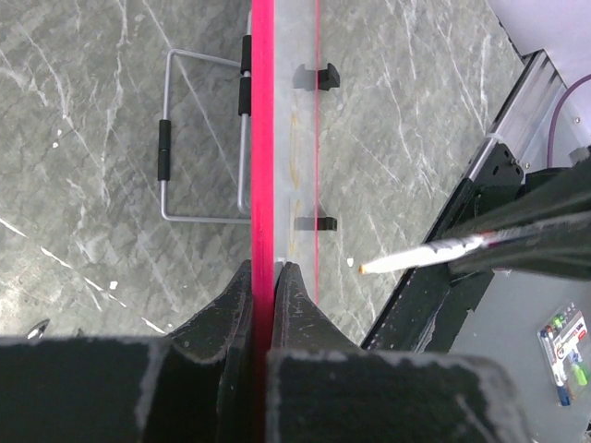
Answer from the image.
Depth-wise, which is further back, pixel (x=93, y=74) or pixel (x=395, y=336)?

pixel (x=395, y=336)

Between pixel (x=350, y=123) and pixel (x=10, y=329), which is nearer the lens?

pixel (x=10, y=329)

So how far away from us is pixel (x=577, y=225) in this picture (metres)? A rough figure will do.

0.18

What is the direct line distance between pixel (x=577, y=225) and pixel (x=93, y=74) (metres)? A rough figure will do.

0.35

